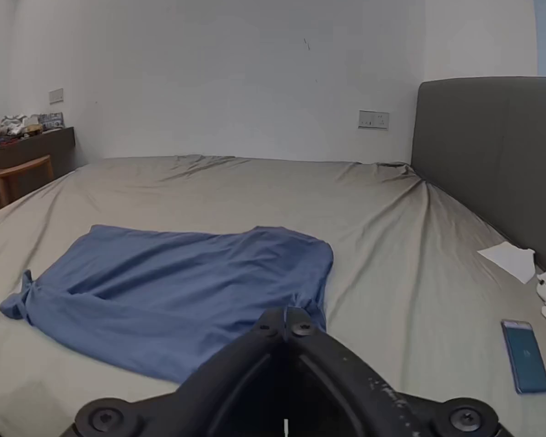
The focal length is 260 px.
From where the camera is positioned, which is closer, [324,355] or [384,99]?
[324,355]

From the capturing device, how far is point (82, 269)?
0.484m

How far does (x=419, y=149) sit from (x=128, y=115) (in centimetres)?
172.9

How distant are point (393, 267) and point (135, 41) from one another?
5.697 feet

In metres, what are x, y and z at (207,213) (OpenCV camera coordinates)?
(-0.200, -0.014, 0.778)

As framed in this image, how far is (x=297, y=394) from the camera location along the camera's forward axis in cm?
8.1

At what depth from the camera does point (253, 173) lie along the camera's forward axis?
1185 millimetres

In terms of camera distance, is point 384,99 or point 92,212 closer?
point 92,212

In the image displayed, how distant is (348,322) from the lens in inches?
15.70

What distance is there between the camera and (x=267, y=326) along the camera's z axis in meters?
0.093

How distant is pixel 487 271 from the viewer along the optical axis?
47.3 cm

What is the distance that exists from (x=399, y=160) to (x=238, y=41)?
1.140 m

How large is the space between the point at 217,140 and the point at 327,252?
110.6 cm

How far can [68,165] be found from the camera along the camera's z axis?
1515 millimetres

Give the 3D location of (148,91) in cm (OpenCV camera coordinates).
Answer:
(-75.9, -74.0, 132.4)

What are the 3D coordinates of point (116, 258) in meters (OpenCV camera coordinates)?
(-0.360, 0.098, 0.528)

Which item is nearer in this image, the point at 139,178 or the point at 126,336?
the point at 126,336

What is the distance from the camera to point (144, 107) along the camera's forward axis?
53.85 inches

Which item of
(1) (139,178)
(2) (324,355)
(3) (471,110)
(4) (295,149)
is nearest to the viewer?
(2) (324,355)

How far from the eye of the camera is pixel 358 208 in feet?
2.685

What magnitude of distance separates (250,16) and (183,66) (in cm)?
46.7

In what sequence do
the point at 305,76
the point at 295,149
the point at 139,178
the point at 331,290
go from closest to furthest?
the point at 331,290 → the point at 139,178 → the point at 305,76 → the point at 295,149

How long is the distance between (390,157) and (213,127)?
3.403ft
